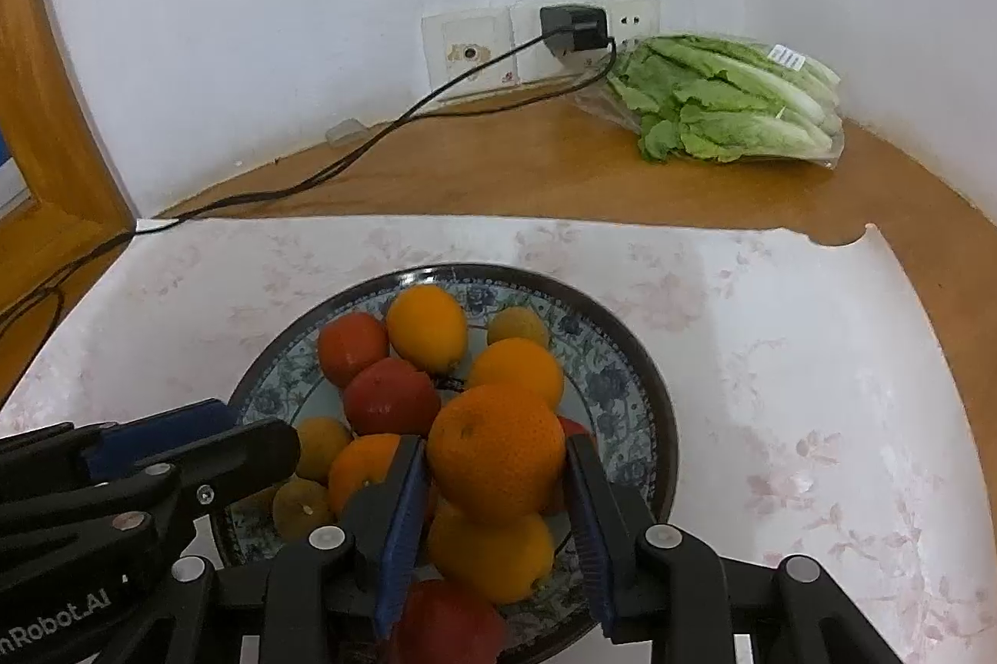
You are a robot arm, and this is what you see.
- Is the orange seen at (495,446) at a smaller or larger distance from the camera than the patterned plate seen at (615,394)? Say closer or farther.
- closer
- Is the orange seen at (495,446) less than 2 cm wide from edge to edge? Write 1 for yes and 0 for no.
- 0
